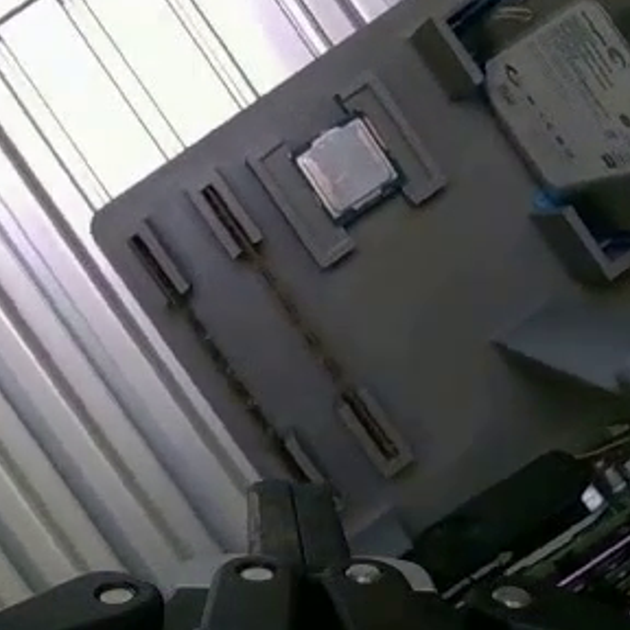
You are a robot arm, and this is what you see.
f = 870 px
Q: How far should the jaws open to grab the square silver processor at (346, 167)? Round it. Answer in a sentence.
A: To fit around the square silver processor at (346, 167), the fingers should spread 3cm.
